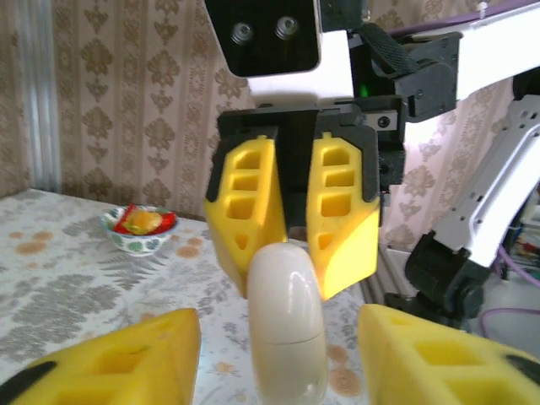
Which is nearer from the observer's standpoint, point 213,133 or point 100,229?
point 100,229

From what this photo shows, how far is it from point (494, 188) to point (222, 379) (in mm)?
363

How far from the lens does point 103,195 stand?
0.77 metres

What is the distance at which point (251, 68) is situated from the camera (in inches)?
5.69

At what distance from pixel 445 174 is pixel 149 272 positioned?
607 mm

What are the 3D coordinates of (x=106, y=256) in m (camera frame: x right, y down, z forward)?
(-0.265, 0.086, 0.521)

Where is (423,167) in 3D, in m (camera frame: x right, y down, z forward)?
(0.316, -0.075, 0.688)

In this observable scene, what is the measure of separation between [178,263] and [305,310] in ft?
1.61

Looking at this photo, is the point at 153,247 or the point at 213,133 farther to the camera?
the point at 213,133

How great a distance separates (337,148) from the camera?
0.435ft

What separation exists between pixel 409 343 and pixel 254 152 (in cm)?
9.7

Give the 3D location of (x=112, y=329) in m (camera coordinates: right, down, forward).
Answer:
(-0.190, 0.150, 0.385)

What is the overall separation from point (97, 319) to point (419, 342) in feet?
1.39

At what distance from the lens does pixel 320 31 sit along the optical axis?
131 mm

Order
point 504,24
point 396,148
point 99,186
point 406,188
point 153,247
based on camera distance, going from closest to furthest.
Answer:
1. point 396,148
2. point 504,24
3. point 153,247
4. point 406,188
5. point 99,186

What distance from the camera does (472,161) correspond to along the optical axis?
67.5 cm

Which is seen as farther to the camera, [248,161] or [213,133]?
[213,133]

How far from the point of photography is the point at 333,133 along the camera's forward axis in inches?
5.47

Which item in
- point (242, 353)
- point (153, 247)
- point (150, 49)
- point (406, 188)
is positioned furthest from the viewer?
point (406, 188)

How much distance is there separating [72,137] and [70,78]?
0.13 meters

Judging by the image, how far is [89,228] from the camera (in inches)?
23.54

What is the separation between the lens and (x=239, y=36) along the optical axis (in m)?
0.13

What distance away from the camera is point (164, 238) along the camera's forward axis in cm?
52.5
